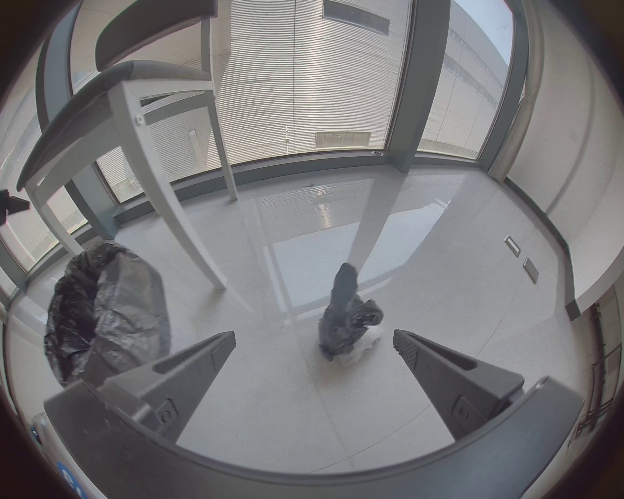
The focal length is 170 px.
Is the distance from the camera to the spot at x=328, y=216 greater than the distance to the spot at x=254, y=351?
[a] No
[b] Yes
[b] Yes
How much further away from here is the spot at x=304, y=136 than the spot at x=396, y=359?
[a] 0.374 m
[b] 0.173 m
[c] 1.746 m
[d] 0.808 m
[a] 0.374 m
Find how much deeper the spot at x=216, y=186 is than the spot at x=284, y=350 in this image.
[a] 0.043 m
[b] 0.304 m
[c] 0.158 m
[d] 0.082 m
[b] 0.304 m
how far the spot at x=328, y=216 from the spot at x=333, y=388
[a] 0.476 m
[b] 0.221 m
[a] 0.476 m
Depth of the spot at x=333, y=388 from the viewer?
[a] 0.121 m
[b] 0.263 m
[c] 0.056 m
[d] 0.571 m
[b] 0.263 m
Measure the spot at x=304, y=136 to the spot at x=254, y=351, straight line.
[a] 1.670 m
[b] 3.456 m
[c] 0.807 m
[c] 0.807 m
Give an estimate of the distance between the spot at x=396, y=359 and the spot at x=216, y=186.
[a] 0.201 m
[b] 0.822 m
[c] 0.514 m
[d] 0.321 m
[b] 0.822 m
